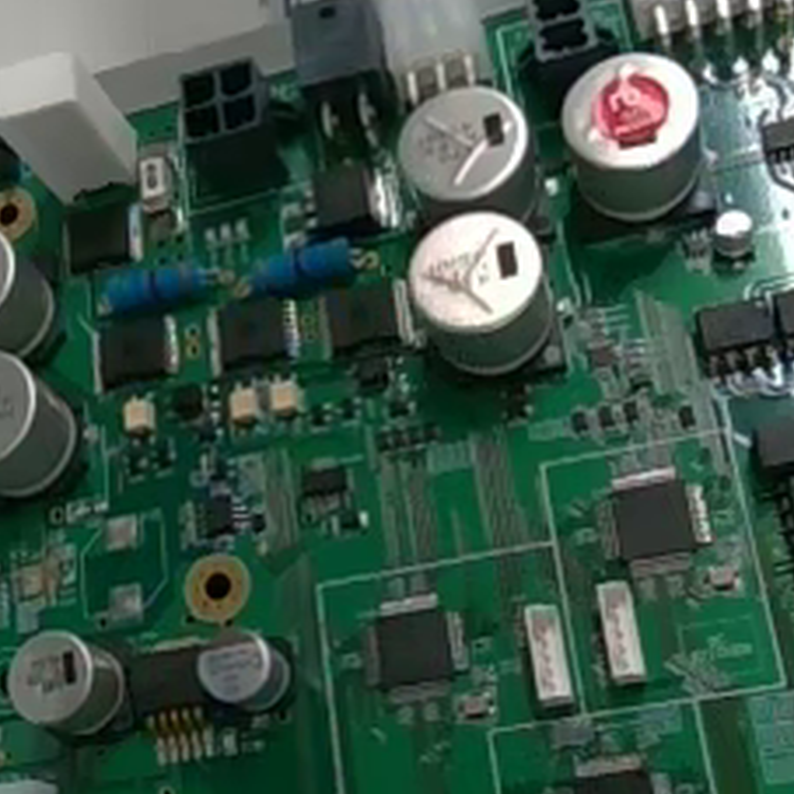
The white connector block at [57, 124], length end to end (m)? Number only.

0.024

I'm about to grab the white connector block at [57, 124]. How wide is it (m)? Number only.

0.016

